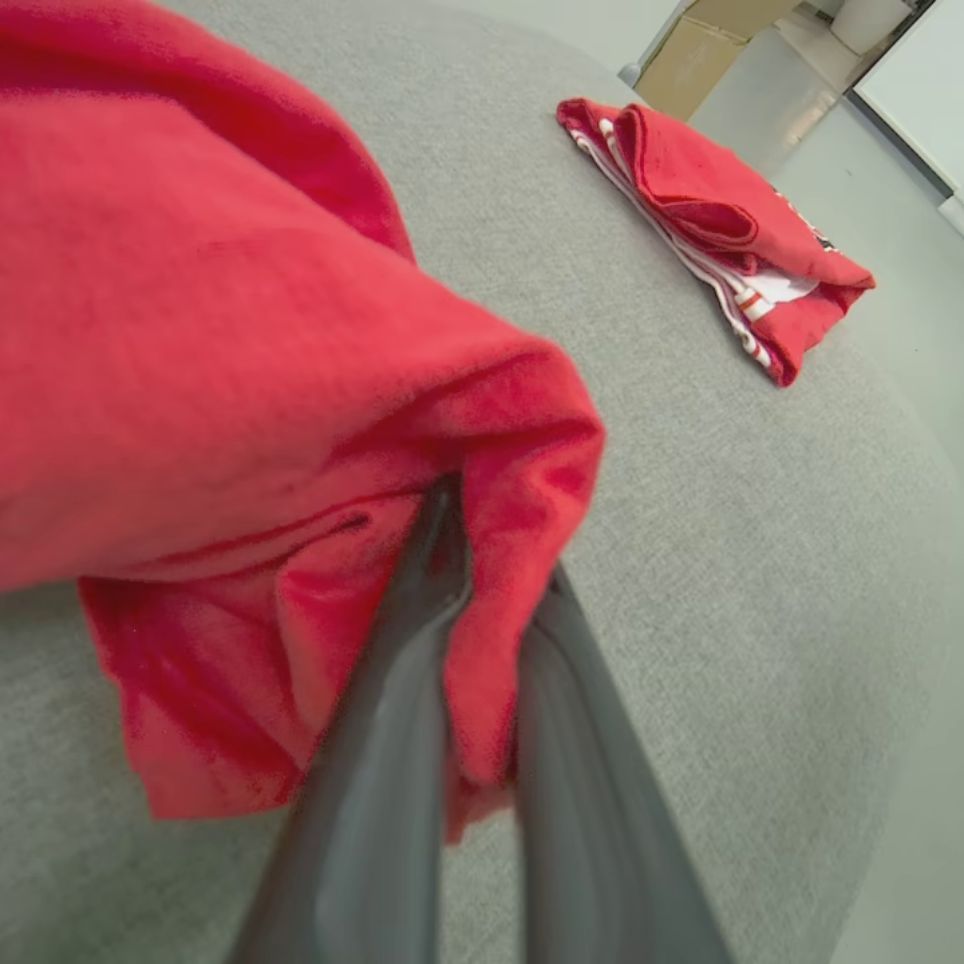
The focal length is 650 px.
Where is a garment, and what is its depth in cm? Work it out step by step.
Pixel: (789, 285)
Edges: (569, 100), (827, 332)
Size in the image = sqrt((827 - 569)^2 + (332 - 100)^2) = 347 px
Physical size ≈ 19.2 cm
Depth = focal length * physical size / size in the image = 650 * 19.2 / 347 = 36.0 cm
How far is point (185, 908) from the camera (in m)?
0.106
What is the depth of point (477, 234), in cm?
25.1
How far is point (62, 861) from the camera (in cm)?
10.0
